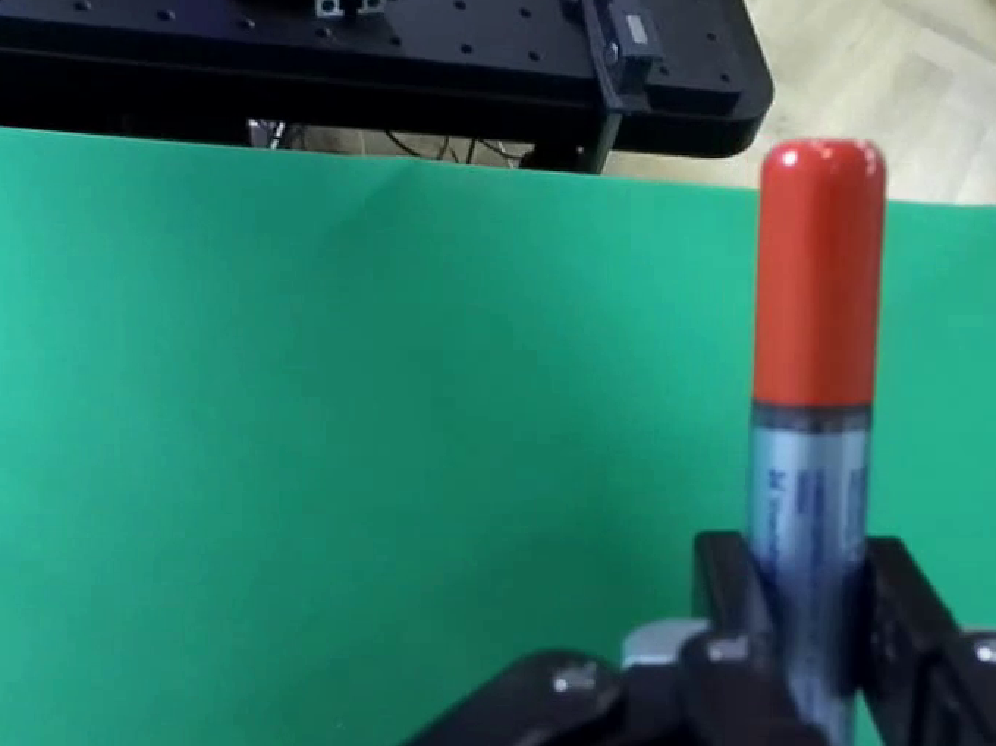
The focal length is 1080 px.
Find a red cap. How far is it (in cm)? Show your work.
Location: (825, 173)
Edges: (811, 406), (826, 140)
Apparent span = √((826 − 811)² + (406 − 140)²) = 266 px
Physical span ≈ 3.7 cm
Distance = focal length × physical span / apparent span = 1080 × 3.7 / 266 = 15.0 cm
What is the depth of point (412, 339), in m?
0.371
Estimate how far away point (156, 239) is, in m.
0.367
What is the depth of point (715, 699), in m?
0.115
